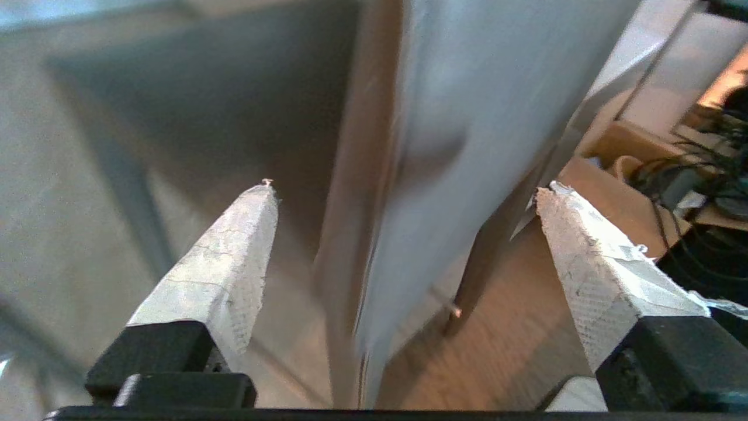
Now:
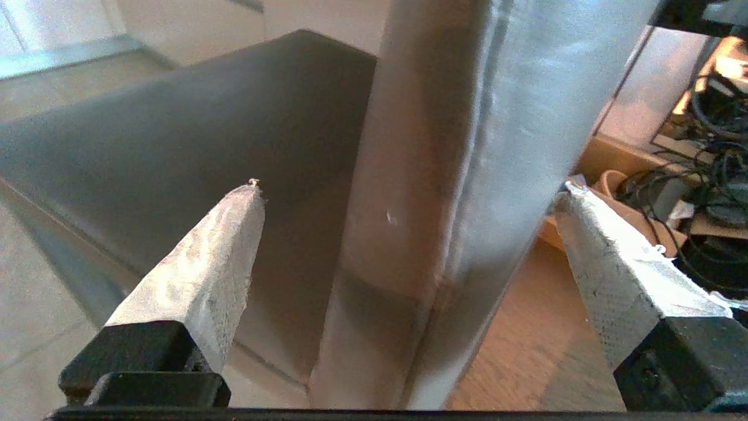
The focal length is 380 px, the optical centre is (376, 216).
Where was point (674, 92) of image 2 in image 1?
[703, 82]
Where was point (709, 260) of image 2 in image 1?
[710, 249]
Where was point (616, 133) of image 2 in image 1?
[638, 120]
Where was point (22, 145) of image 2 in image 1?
[93, 67]
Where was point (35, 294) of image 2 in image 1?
[78, 218]
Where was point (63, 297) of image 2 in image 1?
[102, 223]
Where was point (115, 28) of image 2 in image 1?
out of view
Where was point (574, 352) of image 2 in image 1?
[566, 324]
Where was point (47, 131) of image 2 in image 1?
[113, 58]
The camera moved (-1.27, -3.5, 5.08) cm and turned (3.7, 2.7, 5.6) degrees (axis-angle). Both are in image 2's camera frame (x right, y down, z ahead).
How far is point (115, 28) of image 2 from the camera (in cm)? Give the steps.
In image 1: out of view, so can't triangulate
Estimated depth ≈ 149.7 cm
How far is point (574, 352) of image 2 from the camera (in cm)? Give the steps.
In image 1: (566, 324)
Lens distortion: small
Without the rotation = (566, 324) rotated by (-3.7, -2.7, -5.6) degrees = (558, 330)
Parallax in y = 330 − 352 = -22 px
Pixels from centre = 330 − 216 = 114 px
Depth = (focal length × move down − pixels from centre × move ahead) / parallax = (380 × (-3.5) − 114 × 5.08) / (-22) = (-1330 − 579.12) / (-22) = -1909.12 / (-22) = 86.8 cm
